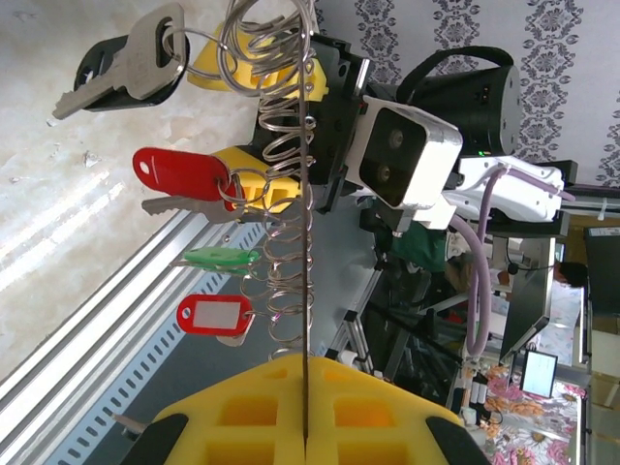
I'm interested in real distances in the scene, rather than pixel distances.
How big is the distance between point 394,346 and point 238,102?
2.942 meters

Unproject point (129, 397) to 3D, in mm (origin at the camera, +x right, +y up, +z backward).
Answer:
(-192, -179, -417)

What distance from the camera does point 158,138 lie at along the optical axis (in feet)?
1.325

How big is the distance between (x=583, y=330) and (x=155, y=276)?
4049mm

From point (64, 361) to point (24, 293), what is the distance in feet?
0.260

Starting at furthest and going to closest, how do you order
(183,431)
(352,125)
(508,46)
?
(508,46) → (352,125) → (183,431)

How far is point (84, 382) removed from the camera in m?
0.370

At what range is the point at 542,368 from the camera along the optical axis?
10.527 ft

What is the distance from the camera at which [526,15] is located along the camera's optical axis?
0.560m

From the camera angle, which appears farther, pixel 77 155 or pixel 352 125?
pixel 77 155

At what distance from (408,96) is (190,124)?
10.61 inches

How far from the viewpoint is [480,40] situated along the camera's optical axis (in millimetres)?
607

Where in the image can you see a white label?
(215,318)

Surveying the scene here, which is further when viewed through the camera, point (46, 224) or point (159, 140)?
point (159, 140)

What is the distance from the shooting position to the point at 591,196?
2.228ft

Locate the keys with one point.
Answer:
(179, 206)

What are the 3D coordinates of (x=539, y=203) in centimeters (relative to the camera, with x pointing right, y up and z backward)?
(26.5, 3.6, -42.5)

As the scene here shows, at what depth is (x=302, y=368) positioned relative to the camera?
8.2 centimetres

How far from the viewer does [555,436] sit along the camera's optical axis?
335.6cm
